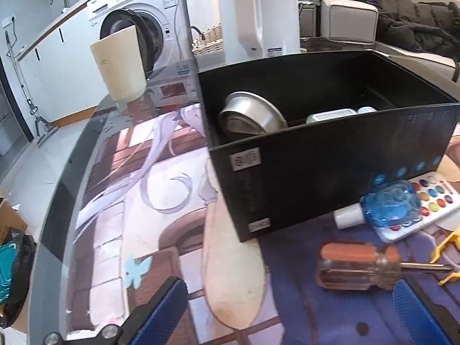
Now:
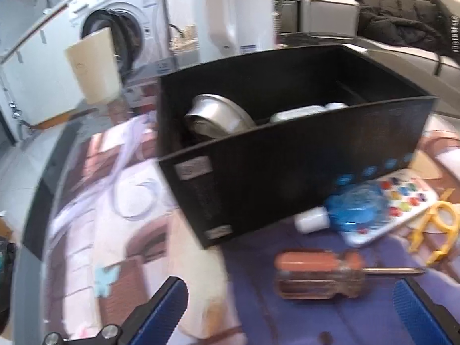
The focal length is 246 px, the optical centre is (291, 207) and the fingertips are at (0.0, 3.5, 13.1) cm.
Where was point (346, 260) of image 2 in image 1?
[383, 253]
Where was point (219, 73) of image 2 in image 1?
[253, 73]
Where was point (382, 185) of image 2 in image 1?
[412, 185]
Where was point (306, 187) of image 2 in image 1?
[341, 185]
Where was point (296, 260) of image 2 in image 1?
[338, 250]
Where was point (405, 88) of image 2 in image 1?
[435, 94]
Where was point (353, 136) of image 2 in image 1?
[387, 139]
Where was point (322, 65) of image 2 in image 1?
[352, 70]
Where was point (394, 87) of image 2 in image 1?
[423, 93]
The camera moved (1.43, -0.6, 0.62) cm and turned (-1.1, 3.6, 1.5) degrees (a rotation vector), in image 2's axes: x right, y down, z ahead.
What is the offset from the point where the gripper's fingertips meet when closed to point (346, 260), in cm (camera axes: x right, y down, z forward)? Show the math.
In image 1: (383, 253)
Lens distortion: too large to triangulate
Estimated depth: about 11.7 cm
Right of the camera = (x - centre x) * depth / focal length = (346 - 291) * 11.7 / 246 = 2.6 cm
Down from the camera = (y - centre y) * depth / focal length = (260 - 207) * 11.7 / 246 = 2.5 cm
Offset = (right, down, depth) - fingertips = (2.6, 2.5, 11.7) - (0.0, 3.5, 13.1) = (2.6, -1.0, -1.4) cm
Between the fingers? maybe
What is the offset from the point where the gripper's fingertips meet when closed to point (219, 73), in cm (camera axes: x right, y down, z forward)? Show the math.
In image 1: (253, 73)
Lens distortion: too large to triangulate
Estimated depth: about 17.2 cm
Right of the camera: about -5.9 cm
Down from the camera: about -10.9 cm
Offset = (right, down, depth) - fingertips = (-5.9, -10.9, 17.2) - (0.0, 3.5, 13.1) = (-5.9, -14.4, 4.1) cm
Between the fingers? no
